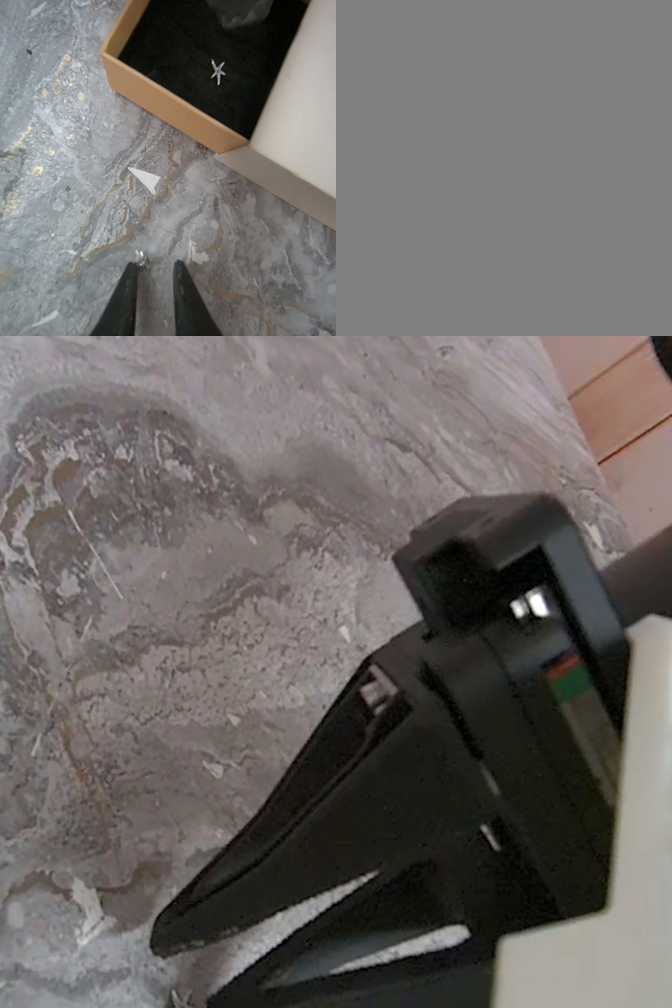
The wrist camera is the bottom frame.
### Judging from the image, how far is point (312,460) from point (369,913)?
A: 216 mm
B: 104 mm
A

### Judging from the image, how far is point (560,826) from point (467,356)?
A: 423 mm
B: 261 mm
A

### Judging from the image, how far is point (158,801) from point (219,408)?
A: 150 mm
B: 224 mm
A

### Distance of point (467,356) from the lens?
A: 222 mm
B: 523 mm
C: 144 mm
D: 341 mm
B

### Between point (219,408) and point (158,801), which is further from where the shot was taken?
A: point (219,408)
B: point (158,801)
A

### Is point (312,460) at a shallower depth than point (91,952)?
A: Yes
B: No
B

